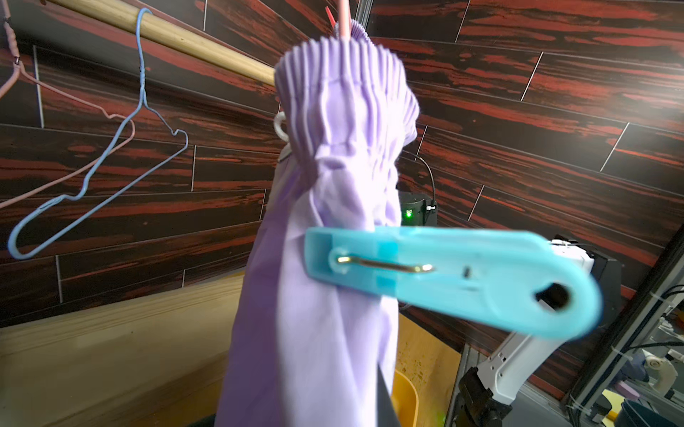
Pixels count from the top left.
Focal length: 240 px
* **true distance point (467,66) to point (584,339) (millimeters):** 777
* **estimated depth of point (467,66) (millimeters):** 694
* **camera depth of point (92,188) (millimeters):** 450
* **camera-to-point (621,83) distance (millimeters):** 543
* **proximity winner point (630,36) vs point (584,339):** point (630,36)
* **point (597,275) depth (millimeters):** 358
* **viewer distance to point (223,120) (millimeters):** 597
